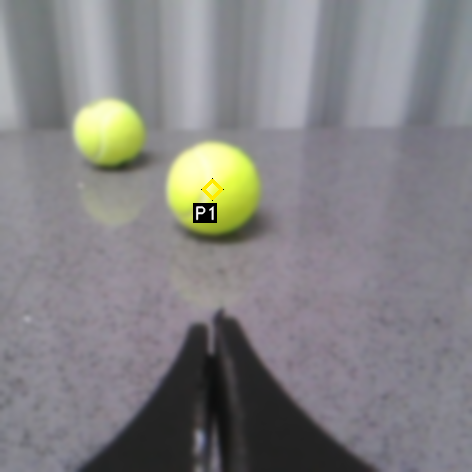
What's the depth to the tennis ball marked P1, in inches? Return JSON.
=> {"value_in": 13}
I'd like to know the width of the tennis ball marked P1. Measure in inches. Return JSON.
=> {"value_in": 3}
